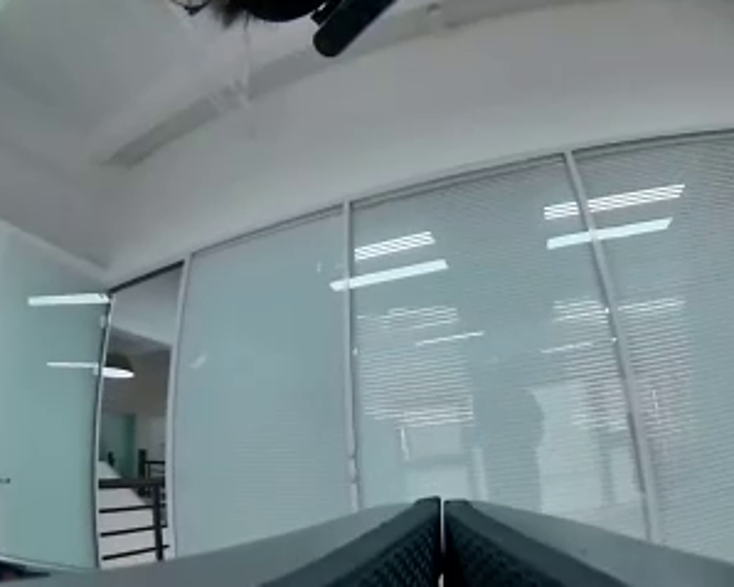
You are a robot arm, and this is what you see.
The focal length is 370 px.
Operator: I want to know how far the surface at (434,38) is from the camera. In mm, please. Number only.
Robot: 2093
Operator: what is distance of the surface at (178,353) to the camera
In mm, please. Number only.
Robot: 1983
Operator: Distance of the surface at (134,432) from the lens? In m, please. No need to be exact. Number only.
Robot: 4.42
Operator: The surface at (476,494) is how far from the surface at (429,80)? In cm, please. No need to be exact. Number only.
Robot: 209
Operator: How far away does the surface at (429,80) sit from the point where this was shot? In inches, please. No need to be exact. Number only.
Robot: 77
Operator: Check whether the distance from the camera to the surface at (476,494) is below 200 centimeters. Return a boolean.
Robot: True
